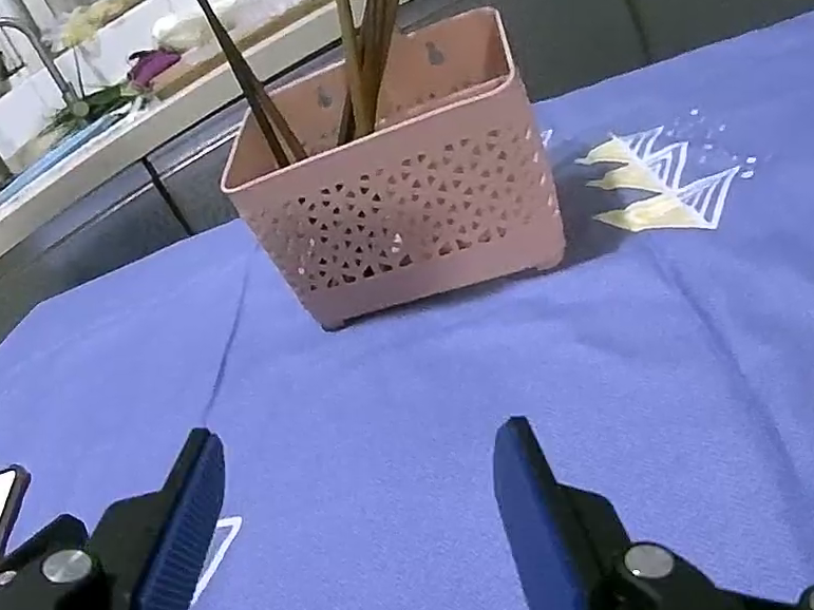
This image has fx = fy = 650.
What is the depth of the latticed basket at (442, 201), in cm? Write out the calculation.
Real size ≈ 15.7 cm
Edges: (248, 226), (537, 130)
Apparent size = √((537 - 248)² + (226 - 130)²) = 305 px
Depth = focal length · real size / apparent size = 650 · 15.7 / 305 = 33.5 cm
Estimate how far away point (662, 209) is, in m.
0.330
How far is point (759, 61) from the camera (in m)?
0.408
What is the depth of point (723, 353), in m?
0.238
